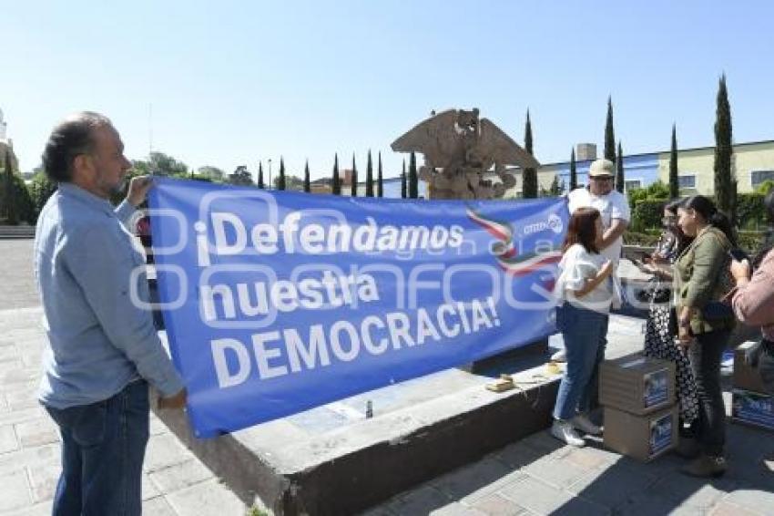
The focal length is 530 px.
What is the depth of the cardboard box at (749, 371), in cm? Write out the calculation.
Endpoints: (746, 341), (763, 394)
Physical size ≈ 41.7 cm
Apparent size = √((763 - 746)² + (394 - 341)²) = 56 px
Depth = focal length × physical size / apparent size = 530 × 41.7 / 56 = 394.7 cm
